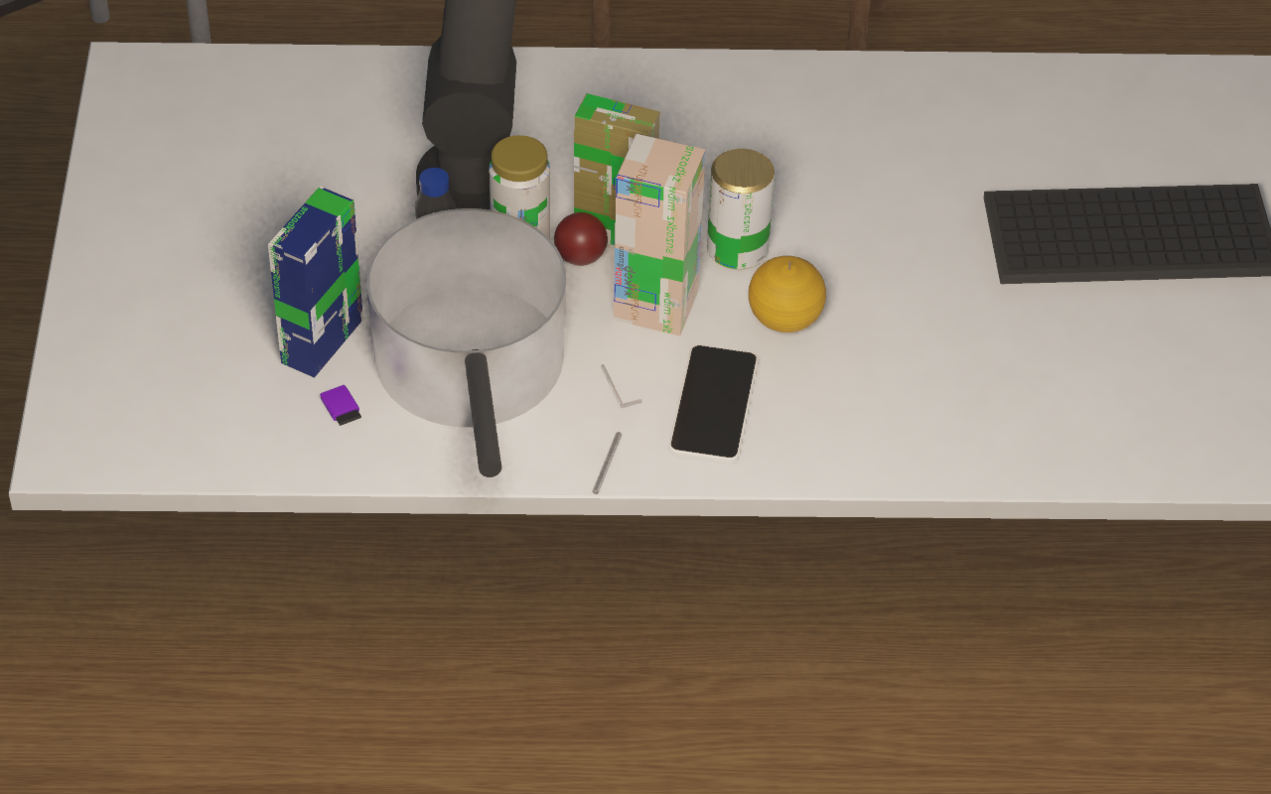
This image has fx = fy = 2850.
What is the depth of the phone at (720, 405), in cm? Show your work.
Actual span: about 7.1 cm
Edges: (679, 397), (747, 411)
Span in pixels = sqrt((747 - 679)^2 + (411 - 397)^2) = 69 px
Distance from the camera = focal length * actual span / span in pixels = 2850 * 7.1 / 69 = 293.3 cm
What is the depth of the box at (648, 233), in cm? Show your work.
Actual span: about 8.9 cm
Edges: (615, 232), (700, 237)
Span in pixels = sqrt((700 - 615)^2 + (237 - 232)^2) = 85 px
Distance from the camera = focal length * actual span / span in pixels = 2850 * 8.9 / 85 = 298.4 cm
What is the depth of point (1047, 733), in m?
3.665
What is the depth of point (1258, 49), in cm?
454.3
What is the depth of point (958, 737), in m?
3.659
